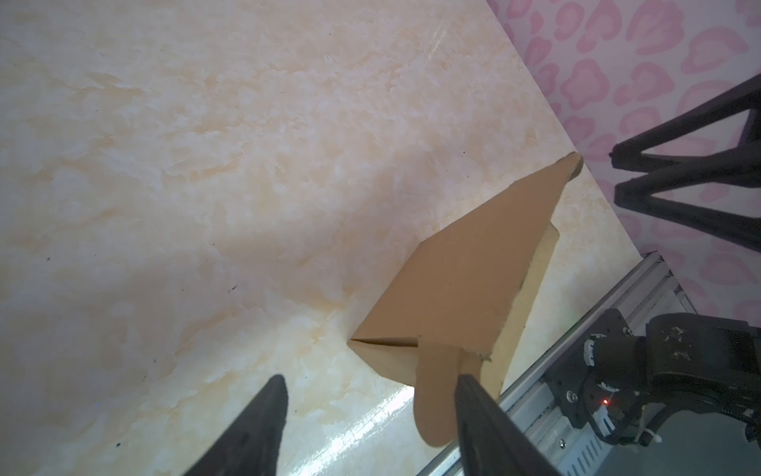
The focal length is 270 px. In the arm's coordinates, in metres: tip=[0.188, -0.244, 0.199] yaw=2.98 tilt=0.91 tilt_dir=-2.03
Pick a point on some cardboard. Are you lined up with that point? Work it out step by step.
Cardboard: pixel (442, 326)
Where the gripper would land, going straight down: (302, 365)
Offset right in the picture ≈ 0.052 m
Offset up in the picture ≈ 0.024 m
Picture right, in the arm's axes = (cos(yaw), sin(yaw)) = (cos(2.98), sin(2.98)) = (-0.987, 0.161)
Picture up, in the arm's axes = (-sin(yaw), cos(yaw)) = (-0.161, -0.987)
Move = offset right × picture right + offset up × picture up = 0.052 × (-0.987, 0.161) + 0.024 × (-0.161, -0.987) = (-0.055, -0.015) m
Goal = tip + move = (0.188, -0.244) + (-0.055, -0.015) = (0.133, -0.259) m
Length of the move = √((-0.055)² + (-0.015)²) = 0.057 m
Lined up (within 0.02 m)? 0.057 ≥ 0.02, so no
